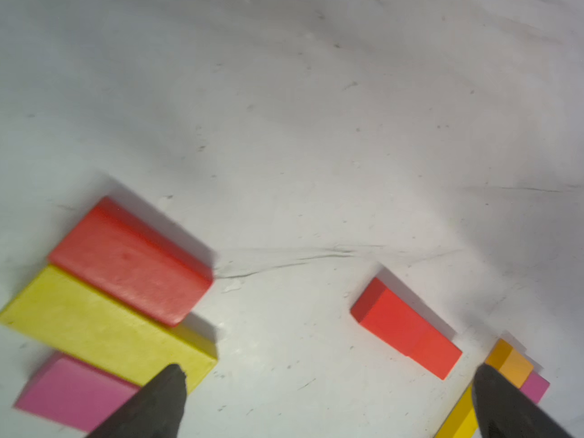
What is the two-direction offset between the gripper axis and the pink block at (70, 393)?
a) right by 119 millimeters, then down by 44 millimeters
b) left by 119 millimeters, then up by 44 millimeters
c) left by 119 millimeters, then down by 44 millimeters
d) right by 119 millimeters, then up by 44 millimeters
c
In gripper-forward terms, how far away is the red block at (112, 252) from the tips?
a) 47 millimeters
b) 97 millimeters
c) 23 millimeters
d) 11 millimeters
a
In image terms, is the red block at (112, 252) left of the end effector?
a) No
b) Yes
b
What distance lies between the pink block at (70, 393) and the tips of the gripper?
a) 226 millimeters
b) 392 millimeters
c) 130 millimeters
c
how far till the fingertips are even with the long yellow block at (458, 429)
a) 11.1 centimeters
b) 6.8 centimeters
a
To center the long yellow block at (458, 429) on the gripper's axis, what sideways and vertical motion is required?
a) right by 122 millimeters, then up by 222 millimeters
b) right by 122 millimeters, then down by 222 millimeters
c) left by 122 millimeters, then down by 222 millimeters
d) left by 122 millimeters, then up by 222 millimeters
b
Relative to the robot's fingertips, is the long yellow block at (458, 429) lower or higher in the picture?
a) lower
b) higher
a
